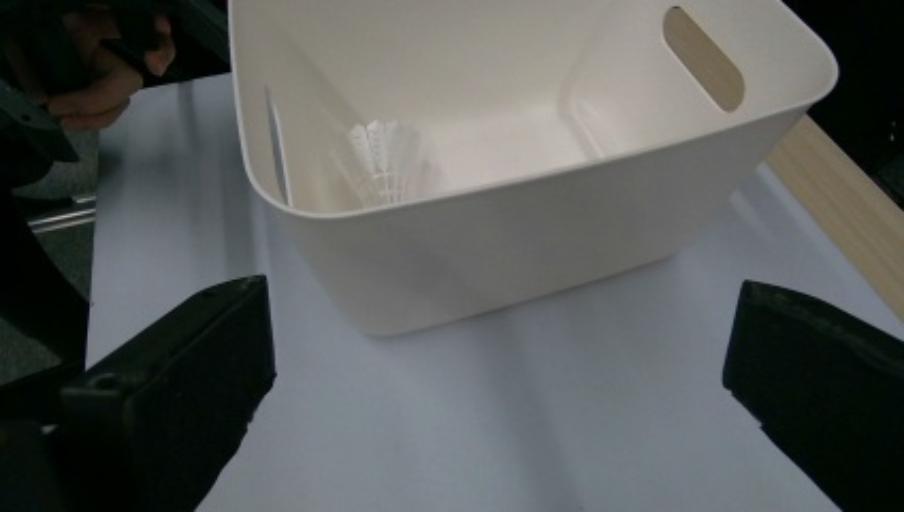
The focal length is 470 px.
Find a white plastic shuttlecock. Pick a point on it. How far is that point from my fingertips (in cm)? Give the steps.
Where the fingertips would meet: pixel (487, 282), depth ≈ 11.2 cm
White plastic shuttlecock: pixel (380, 163), depth ≈ 33.6 cm
Forward = object depth − fingertip depth = 33.6 − 11.2 = 22.4 cm
Right of the fingertips ≈ -6.0 cm
Down from the fingertips ≈ -7.4 cm
Total distance = √(forward² + right² + down²) = √(22.4² + (-6.0)² + (-7.4)²) = 24.3 cm
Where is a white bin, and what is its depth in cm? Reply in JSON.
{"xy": [598, 112], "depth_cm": 37.7}
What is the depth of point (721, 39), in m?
0.260
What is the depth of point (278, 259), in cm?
32.5
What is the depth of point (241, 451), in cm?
26.3
